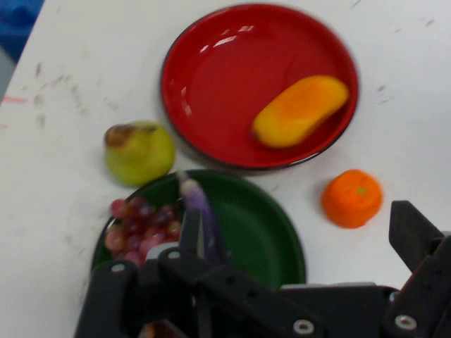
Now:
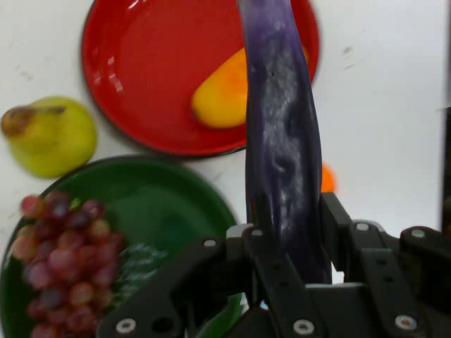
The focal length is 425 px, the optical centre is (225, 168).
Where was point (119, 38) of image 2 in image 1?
[191, 76]
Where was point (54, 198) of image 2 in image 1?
[139, 201]
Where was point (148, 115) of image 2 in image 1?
[214, 137]
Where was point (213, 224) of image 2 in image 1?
[269, 228]
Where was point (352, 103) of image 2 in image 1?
[387, 131]
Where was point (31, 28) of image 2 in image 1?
[118, 67]
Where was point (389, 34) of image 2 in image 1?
[417, 75]
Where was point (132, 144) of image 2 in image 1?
[203, 161]
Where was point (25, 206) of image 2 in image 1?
[114, 208]
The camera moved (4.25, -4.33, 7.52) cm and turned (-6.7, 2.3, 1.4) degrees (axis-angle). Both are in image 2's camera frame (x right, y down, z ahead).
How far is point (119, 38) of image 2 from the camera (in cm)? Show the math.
Same point in image 1: (191, 76)
Lens distortion: small
With the camera's turn undone = (191, 76) rotated by (6.7, -2.3, -1.4) degrees = (169, 23)
Shift in x = 169 - 119 = 50 px
Pixels from centre = 169 - 225 = -56 px
Depth = (focal length · move right - pixels from centre · move ahead) / shift = (425 · 4.25 - (-56) · 7.52) / 50 = (1806.25 - (-421.12)) / 50 = 2227.37 / 50 = 44.5 cm
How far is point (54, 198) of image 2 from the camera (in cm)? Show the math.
Same point in image 1: (139, 201)
Lens distortion: small
With the camera's turn undone = (139, 201) rotated by (6.7, -2.3, -1.4) degrees = (122, 154)
Shift in x = 122 - 54 = 68 px
Pixels from centre = 122 - 225 = -103 px
Depth = (focal length · move right - pixels from centre · move ahead) / shift = (425 · 4.25 - (-103) · 7.52) / 68 = (1806.25 - (-774.56)) / 68 = 2580.81 / 68 = 38.0 cm
